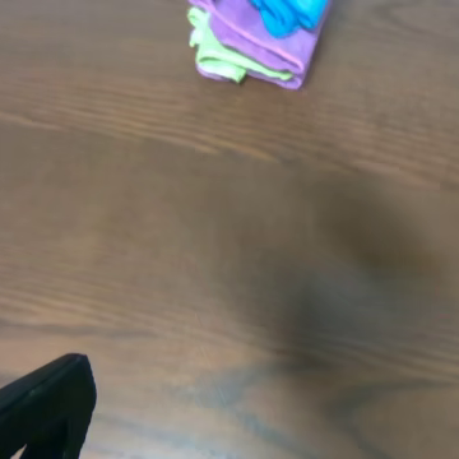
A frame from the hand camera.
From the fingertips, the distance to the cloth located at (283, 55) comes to 365 mm.
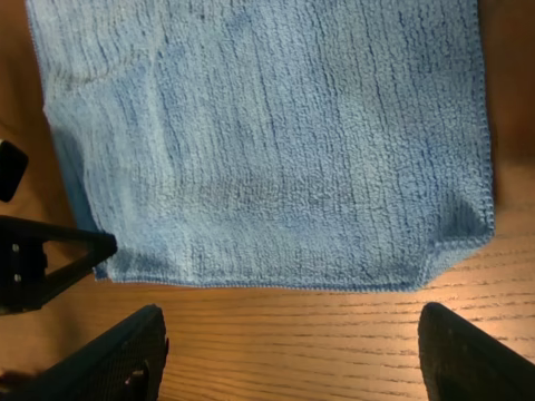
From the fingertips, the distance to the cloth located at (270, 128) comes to 122 mm.
